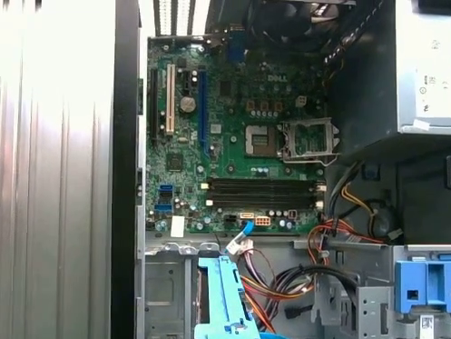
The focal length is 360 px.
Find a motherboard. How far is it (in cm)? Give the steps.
Pixel: (240, 132)
Opposite edges: (238, 228), (243, 51)
Span in pixels = sqrt((243 - 238)^2 + (228 - 51)^2) = 177 px
Real span: about 22.7 cm
Depth = focal length * real span / span in pixels = 360 * 22.7 / 177 = 46.2 cm
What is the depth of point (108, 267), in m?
0.464
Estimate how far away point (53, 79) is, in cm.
46.1
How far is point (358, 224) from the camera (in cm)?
47.9
